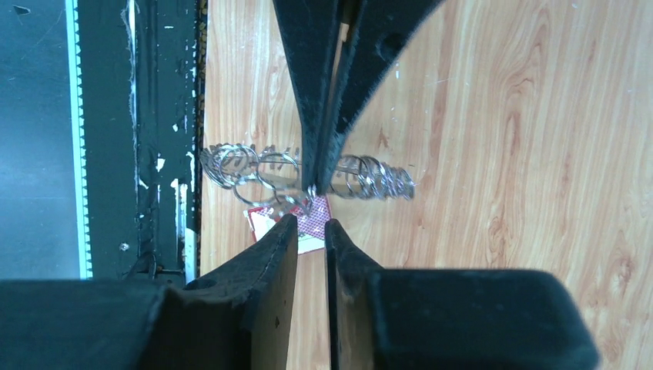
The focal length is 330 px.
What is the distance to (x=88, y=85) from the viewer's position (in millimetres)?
347

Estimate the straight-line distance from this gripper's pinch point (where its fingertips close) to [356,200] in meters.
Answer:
0.253

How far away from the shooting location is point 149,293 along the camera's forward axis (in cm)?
3.9

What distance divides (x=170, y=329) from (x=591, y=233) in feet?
1.756

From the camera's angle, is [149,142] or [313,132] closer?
[313,132]

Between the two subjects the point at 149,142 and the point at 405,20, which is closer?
the point at 405,20

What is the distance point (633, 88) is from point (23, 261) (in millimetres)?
749

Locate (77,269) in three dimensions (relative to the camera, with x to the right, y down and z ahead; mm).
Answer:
(-286, 100, 381)

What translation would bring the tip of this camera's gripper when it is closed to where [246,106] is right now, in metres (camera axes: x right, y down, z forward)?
(-0.079, -0.103, 0.217)

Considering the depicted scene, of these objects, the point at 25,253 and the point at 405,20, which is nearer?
the point at 405,20

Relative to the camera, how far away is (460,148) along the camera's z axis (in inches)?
15.50

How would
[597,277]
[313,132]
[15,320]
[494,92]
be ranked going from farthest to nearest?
[597,277] → [494,92] → [313,132] → [15,320]

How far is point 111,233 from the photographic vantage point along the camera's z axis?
374 mm

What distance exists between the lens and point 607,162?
41.2 cm

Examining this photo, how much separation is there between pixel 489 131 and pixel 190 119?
34.7cm

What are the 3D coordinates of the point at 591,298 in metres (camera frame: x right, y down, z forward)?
(0.362, 0.156, 0.442)

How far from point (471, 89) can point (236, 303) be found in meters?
0.394

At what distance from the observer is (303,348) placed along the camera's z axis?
421 millimetres

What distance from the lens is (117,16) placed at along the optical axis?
33.9 cm

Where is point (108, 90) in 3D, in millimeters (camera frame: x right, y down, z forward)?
(-230, -99, 350)

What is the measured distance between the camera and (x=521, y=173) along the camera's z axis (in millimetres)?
405

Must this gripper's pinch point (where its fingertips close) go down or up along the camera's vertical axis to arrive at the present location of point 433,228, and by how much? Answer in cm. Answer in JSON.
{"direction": "down", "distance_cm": 3.8}

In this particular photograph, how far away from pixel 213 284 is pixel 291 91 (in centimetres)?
31.7

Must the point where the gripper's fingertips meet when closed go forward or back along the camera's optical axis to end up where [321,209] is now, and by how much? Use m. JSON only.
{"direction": "forward", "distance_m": 0.222}

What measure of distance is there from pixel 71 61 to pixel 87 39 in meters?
0.028

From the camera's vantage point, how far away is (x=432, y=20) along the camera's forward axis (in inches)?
14.44

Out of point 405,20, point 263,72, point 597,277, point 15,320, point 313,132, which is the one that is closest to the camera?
point 15,320
